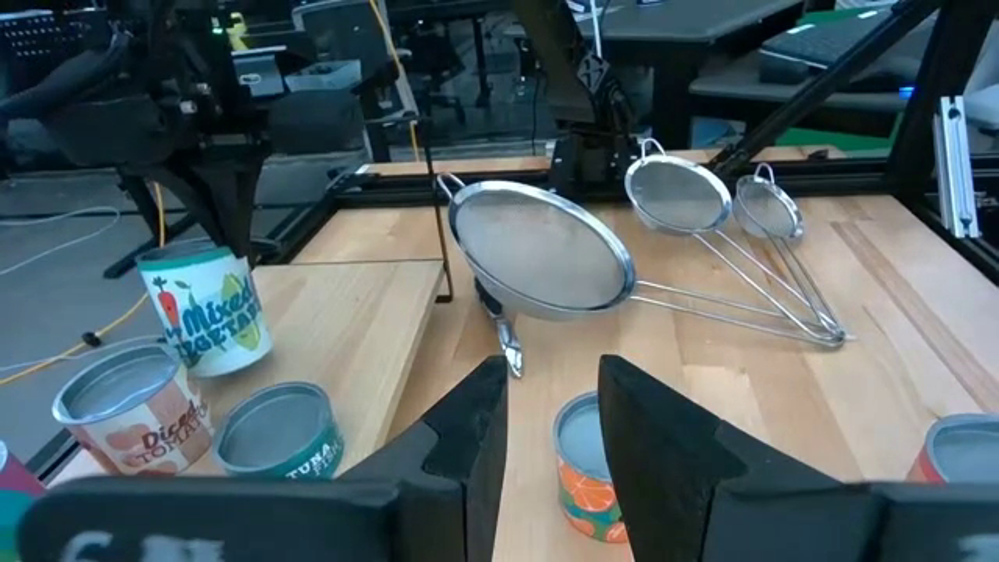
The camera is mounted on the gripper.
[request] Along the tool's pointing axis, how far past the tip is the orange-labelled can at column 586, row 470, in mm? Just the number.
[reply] 124
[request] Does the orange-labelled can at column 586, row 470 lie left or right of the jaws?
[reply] right
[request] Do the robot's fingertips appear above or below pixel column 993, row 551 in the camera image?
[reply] above
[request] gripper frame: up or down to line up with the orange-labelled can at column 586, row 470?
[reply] down
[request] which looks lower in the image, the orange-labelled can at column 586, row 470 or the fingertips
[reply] the orange-labelled can at column 586, row 470
